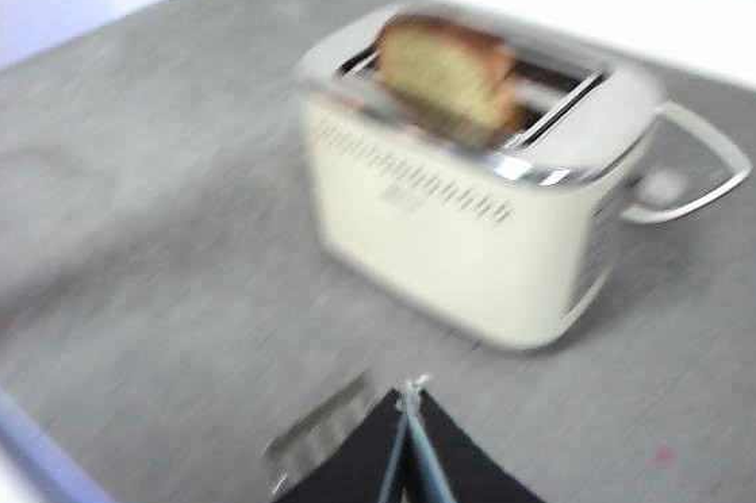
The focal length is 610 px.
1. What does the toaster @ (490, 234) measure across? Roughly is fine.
Roughly 26 cm.
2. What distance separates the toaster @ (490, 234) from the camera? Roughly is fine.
Roughly 40 cm.
